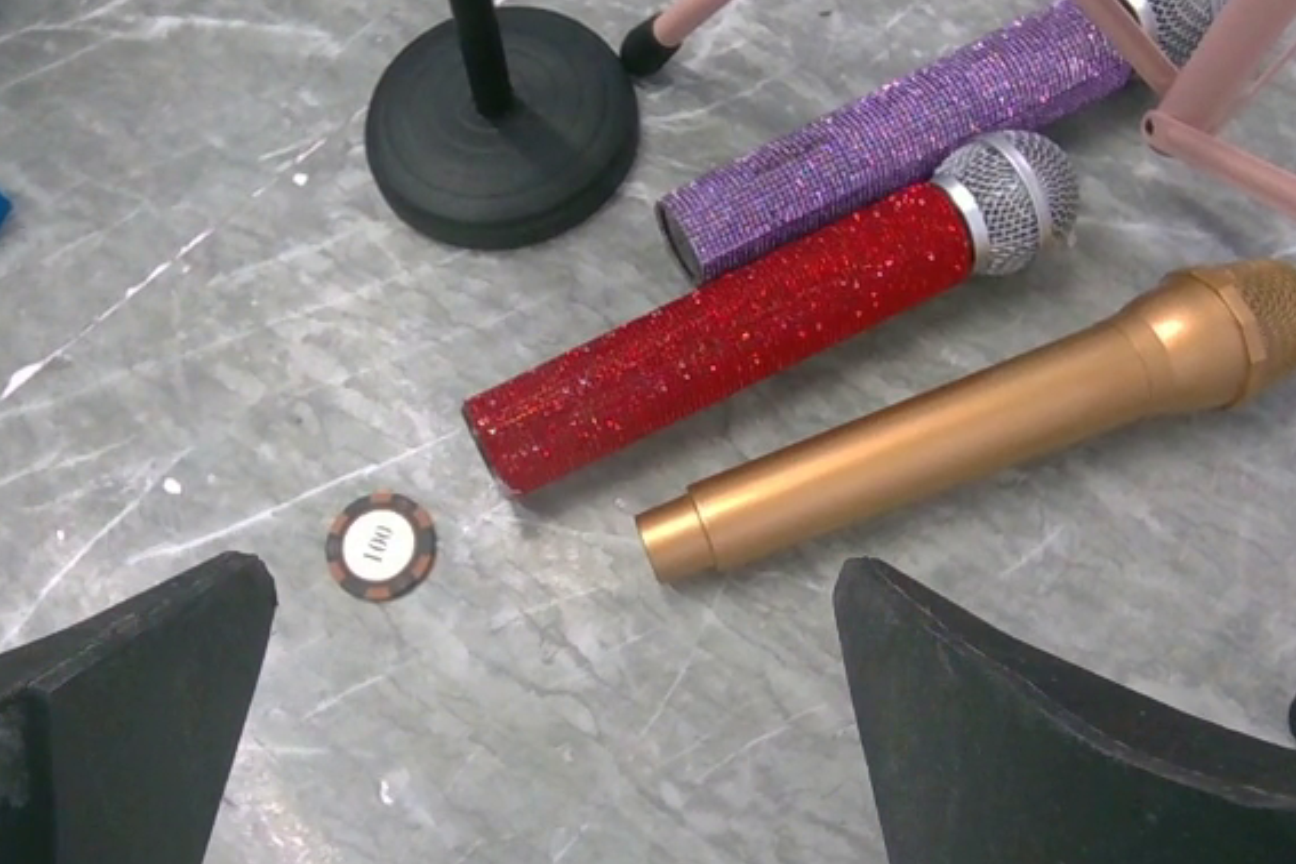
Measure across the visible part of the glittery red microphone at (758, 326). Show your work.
True size ≈ 22.2 cm
Edges: (487, 466), (1069, 167)
Apparent size = √((1069 − 487)² + (466 − 167)²) = 654 px
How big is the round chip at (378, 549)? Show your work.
True size ≈ 4.0 cm
Edges: (342, 586), (421, 507)
Apparent size = √((421 − 342)² + (586 − 507)²) = 112 px
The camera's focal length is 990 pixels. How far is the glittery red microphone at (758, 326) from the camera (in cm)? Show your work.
Depth = focal length × true size / apparent size = 990 × 22.2 / 654 = 33.6 cm
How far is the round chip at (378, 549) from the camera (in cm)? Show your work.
Depth = focal length × true size / apparent size = 990 × 4.0 / 112 = 35.4 cm
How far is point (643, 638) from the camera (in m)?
0.341
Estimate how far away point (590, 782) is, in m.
0.326
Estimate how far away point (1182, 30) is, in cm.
36.5
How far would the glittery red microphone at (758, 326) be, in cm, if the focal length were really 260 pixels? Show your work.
Depth = focal length × true size / apparent size = 260 × 22.2 / 654 = 8.8 cm
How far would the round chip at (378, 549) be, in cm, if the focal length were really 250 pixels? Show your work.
Depth = focal length × true size / apparent size = 250 × 4.0 / 112 = 8.9 cm
